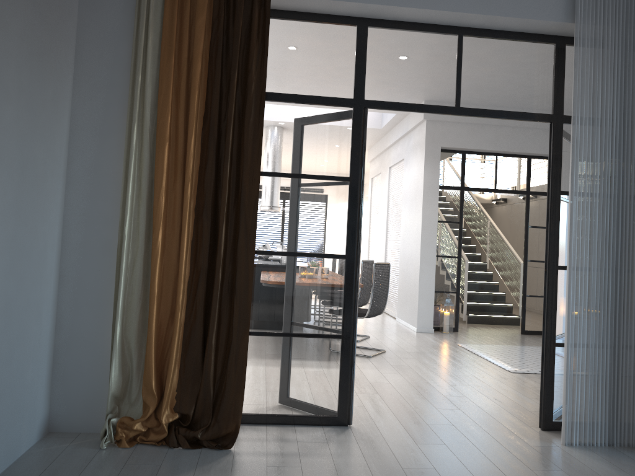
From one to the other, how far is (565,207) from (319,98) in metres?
1.84

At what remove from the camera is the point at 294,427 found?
349cm

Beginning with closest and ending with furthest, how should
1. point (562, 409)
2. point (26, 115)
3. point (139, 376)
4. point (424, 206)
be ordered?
point (26, 115)
point (139, 376)
point (562, 409)
point (424, 206)

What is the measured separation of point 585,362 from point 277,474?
2053 millimetres

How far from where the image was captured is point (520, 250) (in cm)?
1242

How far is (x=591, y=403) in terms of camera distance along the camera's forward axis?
346 cm

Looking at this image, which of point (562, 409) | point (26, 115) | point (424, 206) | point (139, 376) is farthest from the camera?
point (424, 206)

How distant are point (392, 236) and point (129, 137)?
7036 mm

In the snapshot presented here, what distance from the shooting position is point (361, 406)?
4047 mm

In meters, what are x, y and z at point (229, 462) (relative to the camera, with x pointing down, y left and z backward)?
(1.26, 0.46, -2.89)

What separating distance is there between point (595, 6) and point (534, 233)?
5.19 m

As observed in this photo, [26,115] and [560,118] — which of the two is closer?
[26,115]

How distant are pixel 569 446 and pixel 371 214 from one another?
869 centimetres

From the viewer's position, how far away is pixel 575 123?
11.6 feet

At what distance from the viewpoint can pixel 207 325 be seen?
10.6 feet

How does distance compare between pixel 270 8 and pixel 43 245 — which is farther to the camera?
pixel 270 8

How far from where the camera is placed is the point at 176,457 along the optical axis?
2.92 m

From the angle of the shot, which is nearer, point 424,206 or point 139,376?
point 139,376

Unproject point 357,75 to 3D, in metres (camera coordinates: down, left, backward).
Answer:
(-0.99, -0.27, -3.66)

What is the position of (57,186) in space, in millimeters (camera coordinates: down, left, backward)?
(-209, 1479, -3126)

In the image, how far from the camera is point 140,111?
3263mm

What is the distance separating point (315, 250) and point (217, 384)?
40.7 inches

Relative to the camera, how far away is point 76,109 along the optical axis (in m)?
3.27
